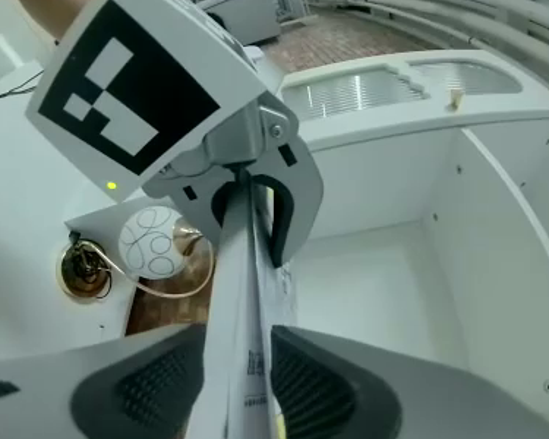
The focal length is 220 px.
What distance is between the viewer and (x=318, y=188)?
0.143 metres

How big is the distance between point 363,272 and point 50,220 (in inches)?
28.12

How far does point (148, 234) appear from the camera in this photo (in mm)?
299

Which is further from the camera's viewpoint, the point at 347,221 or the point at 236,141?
the point at 347,221

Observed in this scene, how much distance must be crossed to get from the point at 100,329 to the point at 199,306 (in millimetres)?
286

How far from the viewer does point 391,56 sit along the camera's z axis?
42.4 centimetres

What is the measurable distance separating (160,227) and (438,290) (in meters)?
0.513

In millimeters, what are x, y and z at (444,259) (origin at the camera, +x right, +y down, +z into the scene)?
(334, 77, 385)

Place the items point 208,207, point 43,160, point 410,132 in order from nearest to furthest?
point 208,207 → point 410,132 → point 43,160

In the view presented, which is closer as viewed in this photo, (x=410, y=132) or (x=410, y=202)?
(x=410, y=132)

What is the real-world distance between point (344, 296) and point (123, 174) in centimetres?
42.5

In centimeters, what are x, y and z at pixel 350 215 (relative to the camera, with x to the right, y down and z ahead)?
(15.3, -0.7, 43.8)

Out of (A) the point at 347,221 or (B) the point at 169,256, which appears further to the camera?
(A) the point at 347,221

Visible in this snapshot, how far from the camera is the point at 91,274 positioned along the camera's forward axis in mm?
425

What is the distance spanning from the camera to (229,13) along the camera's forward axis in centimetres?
167.2

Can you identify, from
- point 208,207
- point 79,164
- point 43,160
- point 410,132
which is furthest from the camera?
point 43,160

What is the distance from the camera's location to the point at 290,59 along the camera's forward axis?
4.871ft

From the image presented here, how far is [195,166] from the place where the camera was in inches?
4.77

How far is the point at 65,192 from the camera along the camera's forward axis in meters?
0.409

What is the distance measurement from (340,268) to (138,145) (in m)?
0.436

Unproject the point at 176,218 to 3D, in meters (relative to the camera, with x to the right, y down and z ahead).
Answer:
(-0.160, -0.001, 0.338)

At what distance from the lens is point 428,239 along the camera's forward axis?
43.4 centimetres

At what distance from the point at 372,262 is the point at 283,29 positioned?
3.093 m
